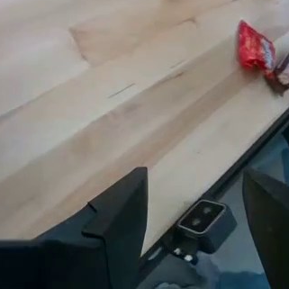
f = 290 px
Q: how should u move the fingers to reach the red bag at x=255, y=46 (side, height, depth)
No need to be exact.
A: Along the gripper's own axes, the red bag at x=255, y=46 is offset from the fingertips by 11 centimetres right, 3 centimetres up and 33 centimetres forward.
